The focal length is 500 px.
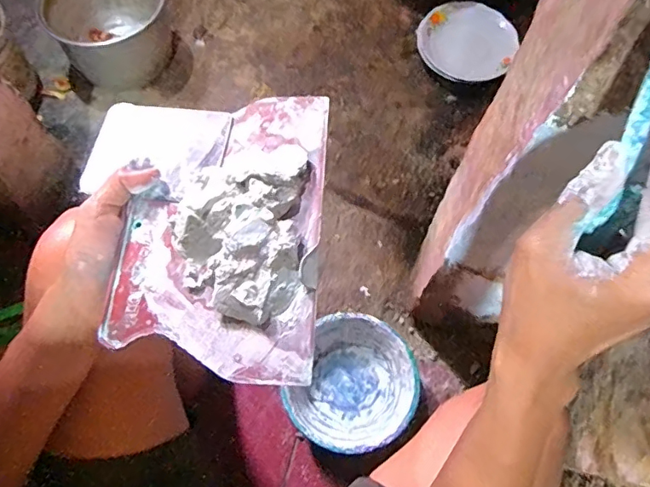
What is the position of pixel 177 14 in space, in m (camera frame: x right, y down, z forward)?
(-0.341, -0.528, 1.156)

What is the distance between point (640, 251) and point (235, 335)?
22.4 cm

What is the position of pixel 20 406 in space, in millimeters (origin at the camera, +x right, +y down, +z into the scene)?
(-221, 118, 360)

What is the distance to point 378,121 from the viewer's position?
3.569 feet

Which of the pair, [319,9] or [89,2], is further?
[319,9]

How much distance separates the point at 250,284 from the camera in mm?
321

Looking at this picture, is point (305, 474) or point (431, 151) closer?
point (305, 474)

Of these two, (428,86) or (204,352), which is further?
(428,86)

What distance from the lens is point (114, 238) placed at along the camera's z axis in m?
0.35

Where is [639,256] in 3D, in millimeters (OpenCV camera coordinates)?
(136, 6, 221)

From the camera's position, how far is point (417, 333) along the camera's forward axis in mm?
860

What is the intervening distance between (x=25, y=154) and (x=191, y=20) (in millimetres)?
537

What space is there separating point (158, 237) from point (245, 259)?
76mm

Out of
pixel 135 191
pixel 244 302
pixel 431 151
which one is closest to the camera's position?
pixel 244 302

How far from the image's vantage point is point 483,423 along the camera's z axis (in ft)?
1.00

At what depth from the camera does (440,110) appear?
108.8 centimetres

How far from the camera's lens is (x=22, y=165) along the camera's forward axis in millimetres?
814

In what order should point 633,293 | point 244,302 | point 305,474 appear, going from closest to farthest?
1. point 633,293
2. point 244,302
3. point 305,474

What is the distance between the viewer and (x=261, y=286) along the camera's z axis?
0.32 m

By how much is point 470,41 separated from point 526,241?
0.98 metres

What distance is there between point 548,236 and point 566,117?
0.298ft

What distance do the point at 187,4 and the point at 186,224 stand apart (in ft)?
3.43

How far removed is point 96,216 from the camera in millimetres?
345
